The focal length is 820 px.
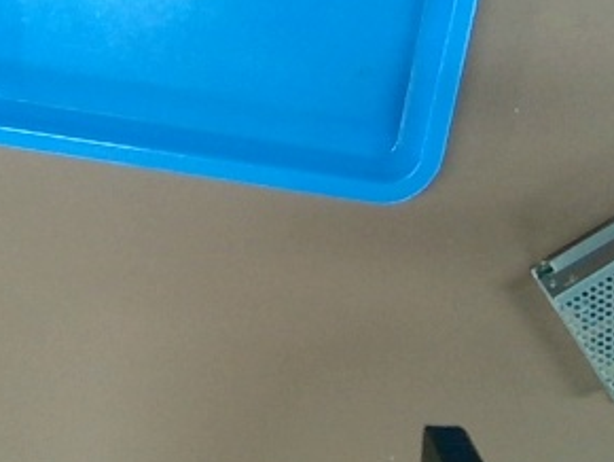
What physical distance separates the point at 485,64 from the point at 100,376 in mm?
347

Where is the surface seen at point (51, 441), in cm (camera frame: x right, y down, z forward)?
(-19.1, 15.7, 61.3)

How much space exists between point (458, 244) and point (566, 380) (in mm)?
134

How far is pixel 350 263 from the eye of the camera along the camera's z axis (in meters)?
0.582

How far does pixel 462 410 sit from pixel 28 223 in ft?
1.117

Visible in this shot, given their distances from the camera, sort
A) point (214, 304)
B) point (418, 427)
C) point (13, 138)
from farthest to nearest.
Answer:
point (418, 427), point (214, 304), point (13, 138)

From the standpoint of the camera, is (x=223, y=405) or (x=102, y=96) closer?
(x=102, y=96)

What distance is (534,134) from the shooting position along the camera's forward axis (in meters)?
0.560

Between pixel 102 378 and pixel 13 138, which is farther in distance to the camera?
pixel 102 378

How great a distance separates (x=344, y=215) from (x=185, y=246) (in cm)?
11.2

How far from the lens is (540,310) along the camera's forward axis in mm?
603

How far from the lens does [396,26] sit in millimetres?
529

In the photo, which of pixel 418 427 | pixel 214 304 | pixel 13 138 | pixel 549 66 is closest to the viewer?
pixel 13 138

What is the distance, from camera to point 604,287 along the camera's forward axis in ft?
1.834

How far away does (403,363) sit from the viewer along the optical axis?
609mm

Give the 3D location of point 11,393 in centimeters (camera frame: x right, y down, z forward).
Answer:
(-21.8, 11.9, 59.8)

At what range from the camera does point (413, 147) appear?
0.531 metres

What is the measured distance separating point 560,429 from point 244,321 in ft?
0.811

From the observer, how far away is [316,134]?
0.548 metres

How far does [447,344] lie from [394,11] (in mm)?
239

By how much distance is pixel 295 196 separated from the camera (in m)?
0.563

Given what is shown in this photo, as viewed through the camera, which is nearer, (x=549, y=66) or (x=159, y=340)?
(x=549, y=66)

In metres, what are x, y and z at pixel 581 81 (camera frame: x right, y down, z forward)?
(0.179, -0.099, 0.550)
